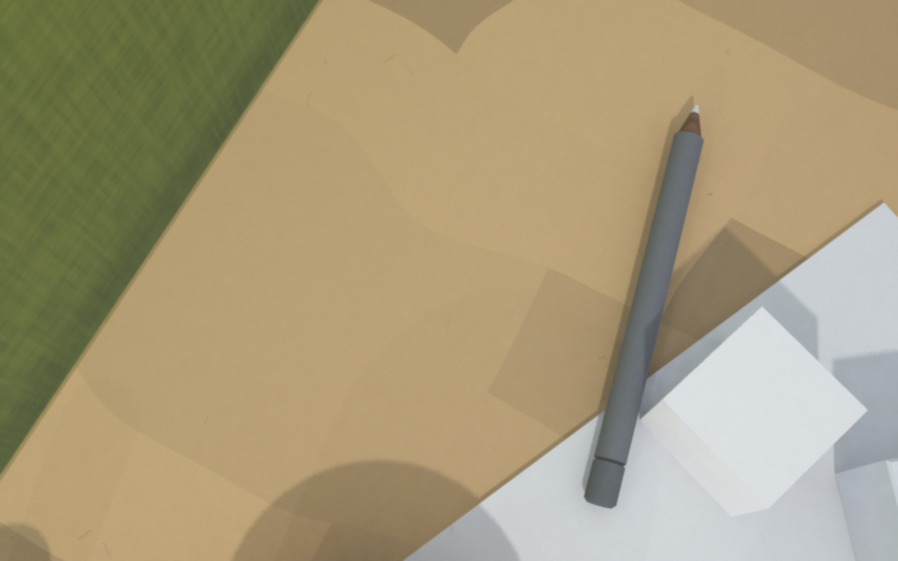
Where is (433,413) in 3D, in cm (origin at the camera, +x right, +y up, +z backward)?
(-0.4, -3.8, -29.3)

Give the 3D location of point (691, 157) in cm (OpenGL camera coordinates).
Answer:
(7.2, 3.6, -30.2)

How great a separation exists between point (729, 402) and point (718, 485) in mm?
28

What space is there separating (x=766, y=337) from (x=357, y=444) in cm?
11.6

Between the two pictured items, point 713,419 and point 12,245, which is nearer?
point 713,419

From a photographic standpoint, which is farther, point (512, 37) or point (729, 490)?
point (512, 37)

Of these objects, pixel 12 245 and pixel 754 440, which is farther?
pixel 12 245

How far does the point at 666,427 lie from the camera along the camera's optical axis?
0.271m

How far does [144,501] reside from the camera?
287mm

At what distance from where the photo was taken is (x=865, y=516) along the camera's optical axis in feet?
0.875

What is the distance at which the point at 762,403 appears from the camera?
254 mm

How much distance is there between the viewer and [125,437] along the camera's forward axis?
0.959 feet

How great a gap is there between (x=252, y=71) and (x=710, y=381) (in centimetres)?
52.0

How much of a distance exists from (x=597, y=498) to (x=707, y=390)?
1.74 inches

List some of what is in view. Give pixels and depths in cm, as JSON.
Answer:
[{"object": "pen", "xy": [645, 316], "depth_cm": 28.8}]

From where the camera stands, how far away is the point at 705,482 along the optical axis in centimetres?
27.8

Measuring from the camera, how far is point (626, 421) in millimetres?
280

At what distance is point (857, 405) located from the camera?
254 millimetres
